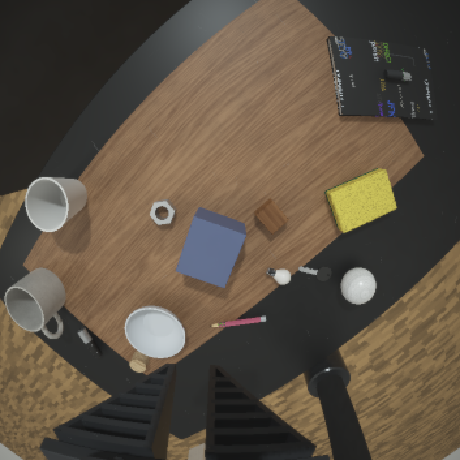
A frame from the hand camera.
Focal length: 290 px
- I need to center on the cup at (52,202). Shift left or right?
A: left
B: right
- A
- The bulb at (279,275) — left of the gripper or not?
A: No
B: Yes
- A
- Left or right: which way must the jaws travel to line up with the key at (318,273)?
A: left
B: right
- B
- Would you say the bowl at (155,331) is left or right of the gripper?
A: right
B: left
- B
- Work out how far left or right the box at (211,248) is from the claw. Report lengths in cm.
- right: 0.3 cm
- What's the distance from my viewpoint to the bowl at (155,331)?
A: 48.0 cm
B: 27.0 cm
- A
